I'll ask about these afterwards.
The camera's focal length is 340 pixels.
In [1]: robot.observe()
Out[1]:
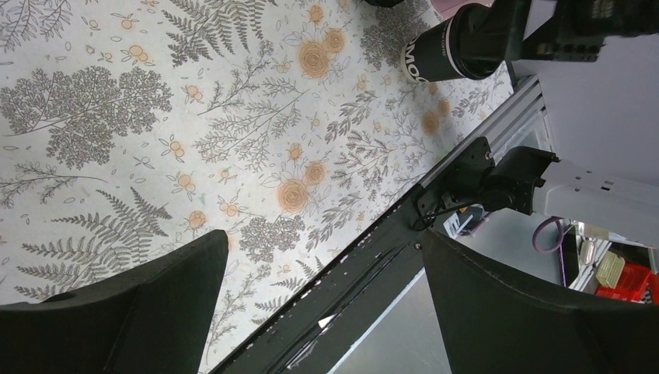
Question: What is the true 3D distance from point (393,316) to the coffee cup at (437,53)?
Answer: around 38.6 centimeters

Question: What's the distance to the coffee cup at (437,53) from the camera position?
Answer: around 41.8 centimeters

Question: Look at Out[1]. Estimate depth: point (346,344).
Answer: around 47.8 centimeters

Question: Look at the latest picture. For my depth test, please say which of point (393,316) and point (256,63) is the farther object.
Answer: point (393,316)

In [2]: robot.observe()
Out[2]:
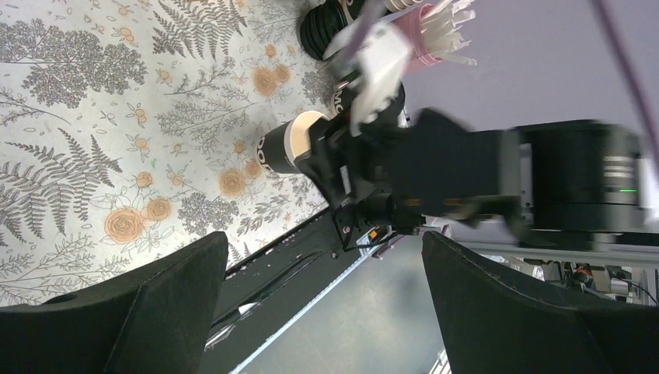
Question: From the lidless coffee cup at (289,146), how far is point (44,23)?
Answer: around 28.3 centimeters

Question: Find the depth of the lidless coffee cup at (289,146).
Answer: around 42.7 centimeters

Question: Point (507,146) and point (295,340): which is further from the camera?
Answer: point (295,340)

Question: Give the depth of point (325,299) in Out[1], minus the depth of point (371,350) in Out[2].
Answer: -21.1 centimeters

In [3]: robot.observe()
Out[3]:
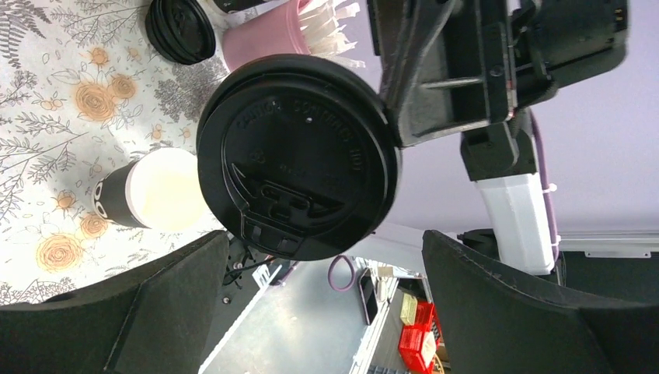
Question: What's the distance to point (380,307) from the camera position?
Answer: around 100.8 centimeters

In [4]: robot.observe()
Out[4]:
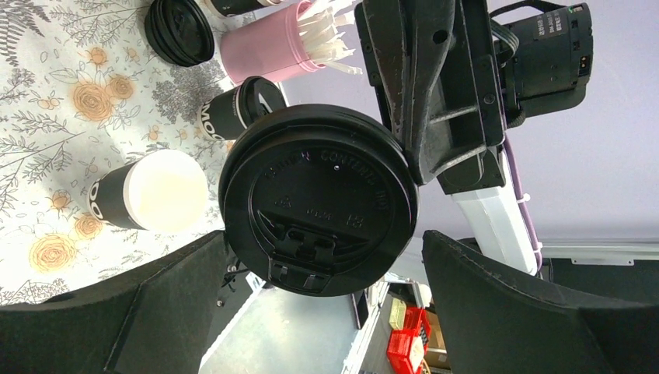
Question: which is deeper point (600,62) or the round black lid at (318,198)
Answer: point (600,62)

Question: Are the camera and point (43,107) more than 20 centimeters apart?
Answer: yes

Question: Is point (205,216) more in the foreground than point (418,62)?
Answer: no

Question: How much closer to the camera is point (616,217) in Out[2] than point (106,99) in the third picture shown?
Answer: 19.9 centimeters

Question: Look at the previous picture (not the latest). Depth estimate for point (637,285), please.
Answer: around 73.9 centimeters

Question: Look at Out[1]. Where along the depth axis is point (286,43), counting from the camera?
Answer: around 39.8 centimeters

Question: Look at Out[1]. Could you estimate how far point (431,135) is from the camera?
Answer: around 53.7 centimeters

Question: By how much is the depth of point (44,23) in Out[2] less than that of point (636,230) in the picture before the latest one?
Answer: 35.3 centimeters

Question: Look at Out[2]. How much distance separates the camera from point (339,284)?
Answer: around 61.5 centimeters

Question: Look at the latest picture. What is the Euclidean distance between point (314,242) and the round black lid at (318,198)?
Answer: around 2.2 centimeters

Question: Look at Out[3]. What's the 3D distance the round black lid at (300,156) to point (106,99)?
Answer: around 37.9 centimeters

